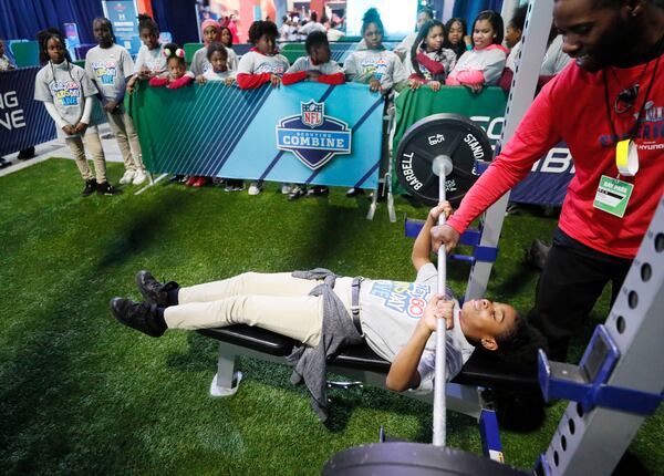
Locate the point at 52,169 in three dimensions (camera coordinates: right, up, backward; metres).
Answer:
(-3.44, 0.84, -4.89)

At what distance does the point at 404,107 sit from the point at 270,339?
8.84ft

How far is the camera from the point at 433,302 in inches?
47.9

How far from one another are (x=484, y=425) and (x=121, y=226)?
3326 millimetres

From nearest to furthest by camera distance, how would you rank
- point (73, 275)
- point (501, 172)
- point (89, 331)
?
point (501, 172) → point (89, 331) → point (73, 275)

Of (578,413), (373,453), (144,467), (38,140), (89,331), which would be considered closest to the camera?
(373,453)

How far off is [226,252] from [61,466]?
1.76 metres

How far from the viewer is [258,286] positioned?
1.96 metres

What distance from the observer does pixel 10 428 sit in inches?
72.7

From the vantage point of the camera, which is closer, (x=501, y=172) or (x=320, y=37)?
(x=501, y=172)

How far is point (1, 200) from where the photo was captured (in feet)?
13.4

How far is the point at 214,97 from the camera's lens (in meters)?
3.92

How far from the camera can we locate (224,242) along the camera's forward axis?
334 cm

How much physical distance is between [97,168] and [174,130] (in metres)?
0.89

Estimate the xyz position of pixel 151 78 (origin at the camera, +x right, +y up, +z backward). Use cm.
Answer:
(-185, 164, -407)

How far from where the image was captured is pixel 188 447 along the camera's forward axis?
1754mm

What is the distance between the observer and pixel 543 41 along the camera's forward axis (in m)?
1.56

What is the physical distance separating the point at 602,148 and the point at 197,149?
379 centimetres

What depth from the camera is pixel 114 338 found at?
2.35 meters

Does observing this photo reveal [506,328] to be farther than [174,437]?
No

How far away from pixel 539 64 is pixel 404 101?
2.09 m

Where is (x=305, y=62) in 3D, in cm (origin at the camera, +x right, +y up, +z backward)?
(-27, 184, -418)
